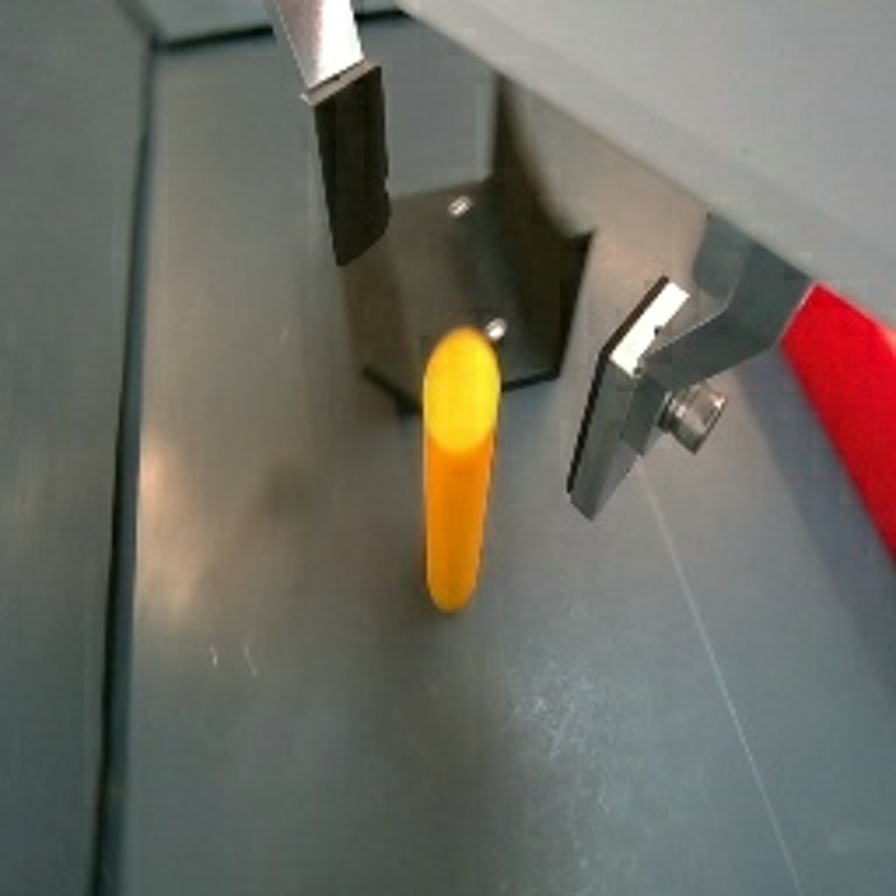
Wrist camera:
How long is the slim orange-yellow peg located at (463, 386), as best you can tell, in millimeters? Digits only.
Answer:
101
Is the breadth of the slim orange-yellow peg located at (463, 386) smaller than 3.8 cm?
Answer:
Yes
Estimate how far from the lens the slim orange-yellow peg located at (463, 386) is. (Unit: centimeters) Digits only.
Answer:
16.3
